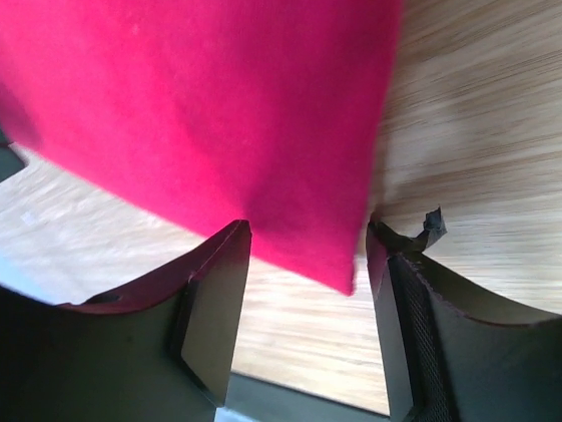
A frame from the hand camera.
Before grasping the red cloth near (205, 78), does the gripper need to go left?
Yes.
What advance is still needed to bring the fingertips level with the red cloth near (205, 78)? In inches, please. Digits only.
1
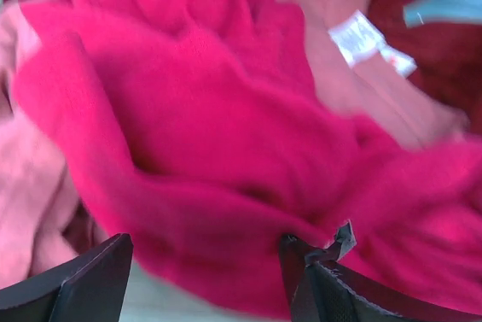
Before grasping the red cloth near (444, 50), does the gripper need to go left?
No.
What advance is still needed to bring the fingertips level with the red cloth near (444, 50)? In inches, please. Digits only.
4
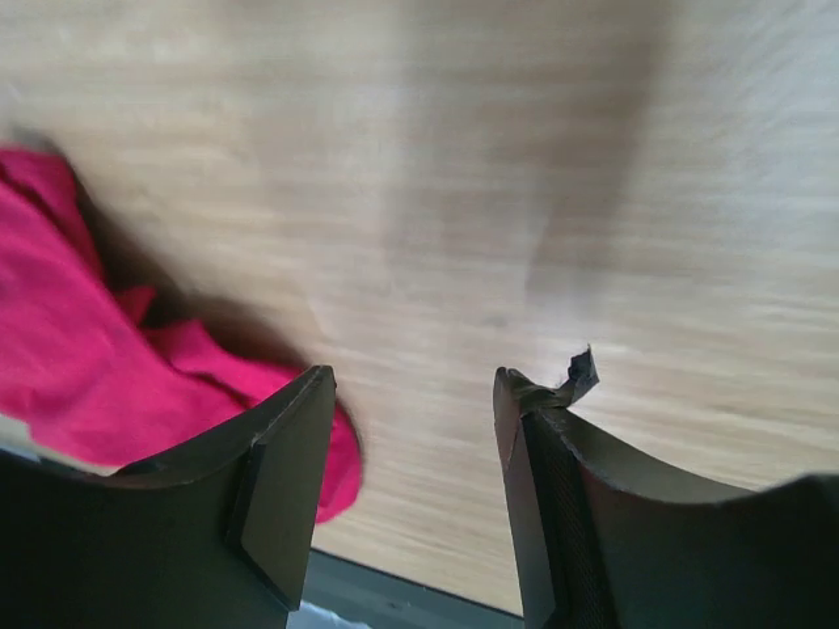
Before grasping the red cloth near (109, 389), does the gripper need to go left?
Yes.
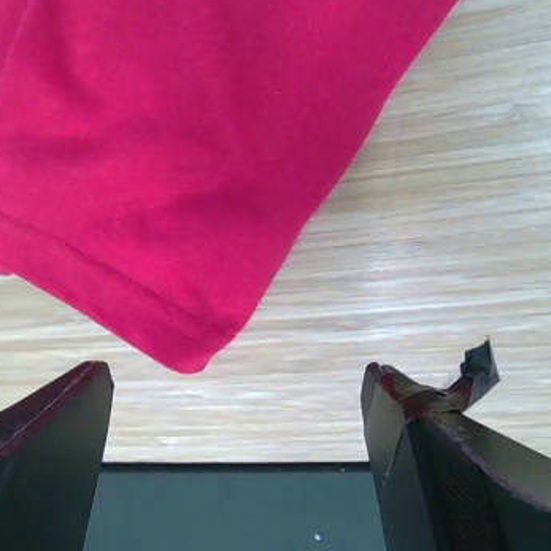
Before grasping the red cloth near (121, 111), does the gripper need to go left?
Yes.
